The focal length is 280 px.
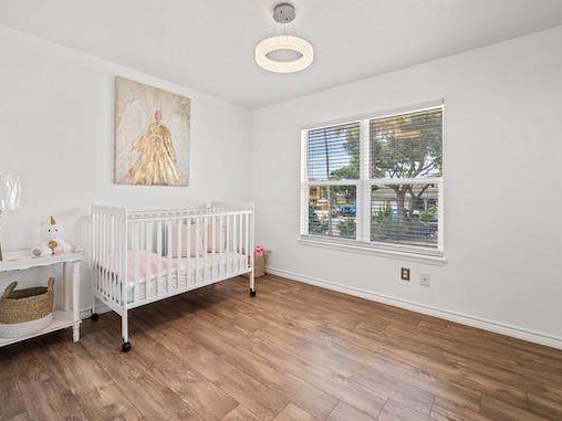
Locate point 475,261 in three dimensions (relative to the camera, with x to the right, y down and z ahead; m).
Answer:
(1.52, 0.40, 2.21)

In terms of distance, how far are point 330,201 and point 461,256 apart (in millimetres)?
1311

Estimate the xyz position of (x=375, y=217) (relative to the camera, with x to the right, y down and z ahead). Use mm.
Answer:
(932, 60, 2753)

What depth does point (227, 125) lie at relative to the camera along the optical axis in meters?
3.41

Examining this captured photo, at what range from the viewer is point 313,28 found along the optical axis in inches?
73.4

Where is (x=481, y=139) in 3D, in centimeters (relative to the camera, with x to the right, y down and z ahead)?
(154, -55, 214)

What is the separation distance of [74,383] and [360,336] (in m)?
1.77

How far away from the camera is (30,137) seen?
197 cm

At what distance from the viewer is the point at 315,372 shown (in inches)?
64.4

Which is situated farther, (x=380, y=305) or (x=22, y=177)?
(x=380, y=305)

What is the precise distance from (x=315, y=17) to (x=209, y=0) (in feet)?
2.17

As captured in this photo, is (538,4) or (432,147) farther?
(432,147)

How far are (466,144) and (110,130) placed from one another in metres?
2.97

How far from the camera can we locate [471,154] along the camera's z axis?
86.0 inches

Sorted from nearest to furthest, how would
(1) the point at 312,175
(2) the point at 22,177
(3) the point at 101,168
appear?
(2) the point at 22,177
(3) the point at 101,168
(1) the point at 312,175

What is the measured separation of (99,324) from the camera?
219 centimetres

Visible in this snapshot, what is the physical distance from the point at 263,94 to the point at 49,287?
104 inches

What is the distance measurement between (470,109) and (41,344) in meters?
3.55

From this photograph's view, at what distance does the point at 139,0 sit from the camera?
159 cm

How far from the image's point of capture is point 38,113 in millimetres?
1996

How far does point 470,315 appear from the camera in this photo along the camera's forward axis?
223 cm

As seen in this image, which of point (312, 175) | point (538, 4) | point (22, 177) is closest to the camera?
point (538, 4)

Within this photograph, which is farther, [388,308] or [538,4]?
[388,308]
